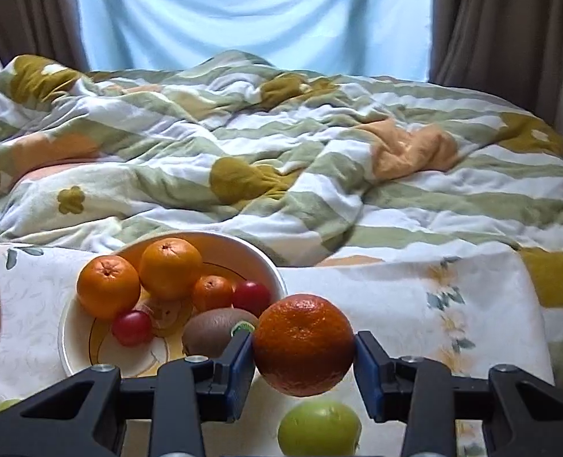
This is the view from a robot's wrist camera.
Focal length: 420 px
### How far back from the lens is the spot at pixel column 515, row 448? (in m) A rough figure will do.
0.05

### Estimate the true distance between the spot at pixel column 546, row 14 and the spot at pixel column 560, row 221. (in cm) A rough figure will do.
77

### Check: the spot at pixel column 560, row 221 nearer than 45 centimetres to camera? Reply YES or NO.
NO

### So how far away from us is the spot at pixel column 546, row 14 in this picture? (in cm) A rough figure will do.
99

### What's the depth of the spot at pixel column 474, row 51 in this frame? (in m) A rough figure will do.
1.16

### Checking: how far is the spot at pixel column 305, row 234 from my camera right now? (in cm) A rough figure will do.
64

